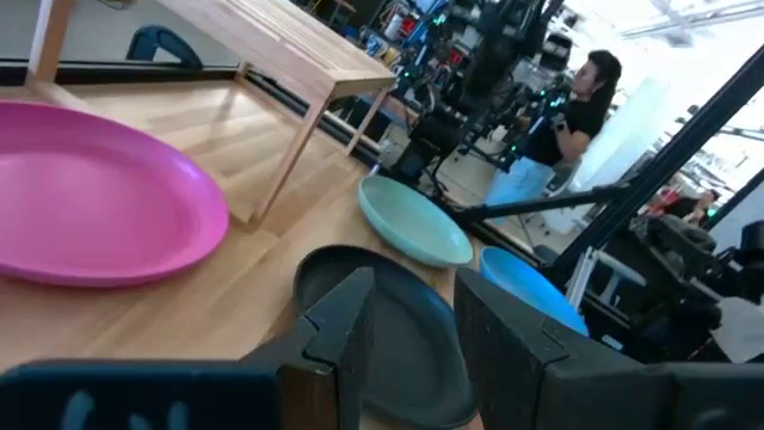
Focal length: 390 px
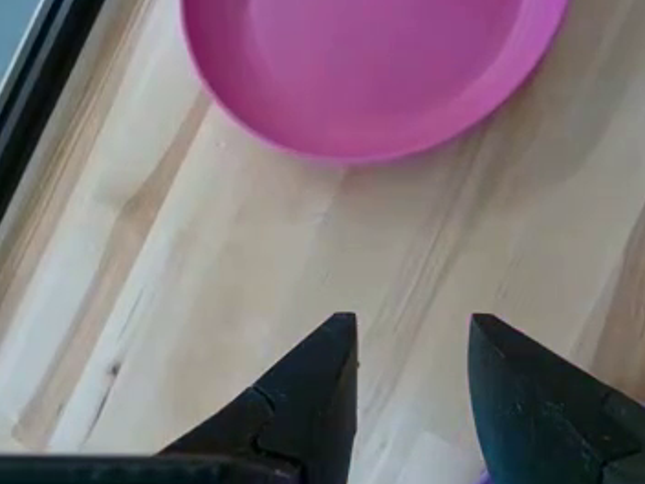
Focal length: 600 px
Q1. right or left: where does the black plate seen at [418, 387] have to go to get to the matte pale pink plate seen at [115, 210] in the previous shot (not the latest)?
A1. left

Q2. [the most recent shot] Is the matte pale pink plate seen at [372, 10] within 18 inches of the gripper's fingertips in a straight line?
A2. yes

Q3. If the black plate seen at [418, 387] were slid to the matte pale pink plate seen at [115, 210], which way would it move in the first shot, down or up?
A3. up

